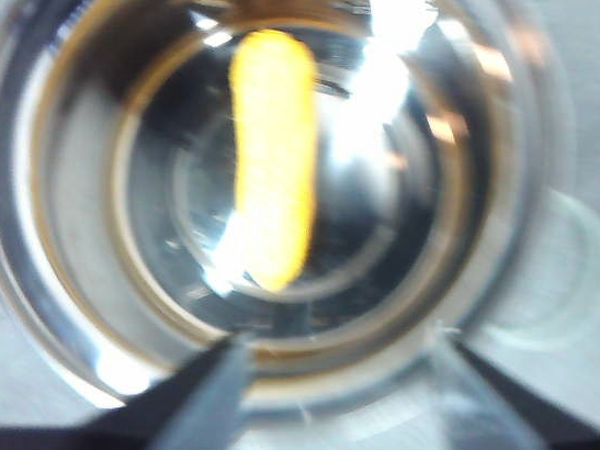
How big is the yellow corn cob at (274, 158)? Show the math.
Real size ≈ 13.9 cm
Opposite edges: (272, 31), (277, 290)
Size in the image = √((277 - 272)² + (290 - 31)²) = 259 px
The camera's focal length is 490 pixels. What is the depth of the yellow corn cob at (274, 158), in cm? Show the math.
Depth = focal length × real size / size in the image = 490 × 13.9 / 259 = 26.3 cm
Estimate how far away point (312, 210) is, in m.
0.283
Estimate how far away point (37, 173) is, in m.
0.220
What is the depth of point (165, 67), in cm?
26.8
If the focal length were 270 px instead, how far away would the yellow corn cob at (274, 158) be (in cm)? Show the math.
Depth = focal length × real size / size in the image = 270 × 13.9 / 259 = 14.5 cm
